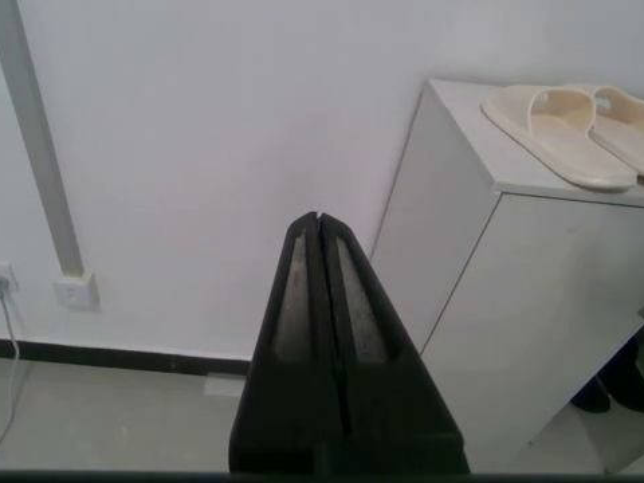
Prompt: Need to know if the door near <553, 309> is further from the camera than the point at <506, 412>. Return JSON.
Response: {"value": false}

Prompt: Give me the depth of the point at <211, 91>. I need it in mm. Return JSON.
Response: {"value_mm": 677}

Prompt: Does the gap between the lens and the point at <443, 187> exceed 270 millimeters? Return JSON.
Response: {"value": true}

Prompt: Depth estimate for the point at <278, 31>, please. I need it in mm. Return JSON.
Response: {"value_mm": 638}

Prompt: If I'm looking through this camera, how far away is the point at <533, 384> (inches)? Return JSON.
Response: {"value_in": 28.2}

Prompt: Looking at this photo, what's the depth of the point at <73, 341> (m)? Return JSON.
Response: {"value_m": 0.992}

